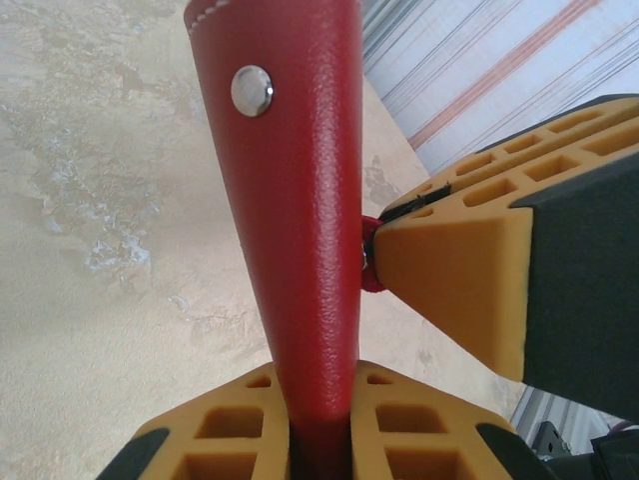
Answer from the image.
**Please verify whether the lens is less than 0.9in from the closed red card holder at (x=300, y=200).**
no

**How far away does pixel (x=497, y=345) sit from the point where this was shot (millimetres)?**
approximately 73mm

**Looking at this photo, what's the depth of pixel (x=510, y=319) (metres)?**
approximately 0.070m

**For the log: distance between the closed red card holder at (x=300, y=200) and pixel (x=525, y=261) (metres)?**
approximately 0.041m

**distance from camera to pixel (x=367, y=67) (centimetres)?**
approximately 83.1cm

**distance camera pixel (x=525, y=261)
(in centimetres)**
approximately 6.6cm

